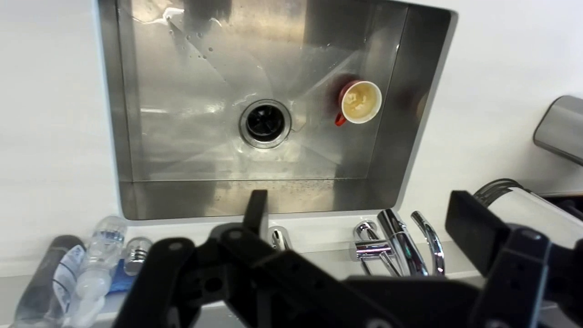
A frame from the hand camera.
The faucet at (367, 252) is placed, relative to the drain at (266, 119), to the right in this shot.
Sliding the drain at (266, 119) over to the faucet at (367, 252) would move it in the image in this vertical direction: down.
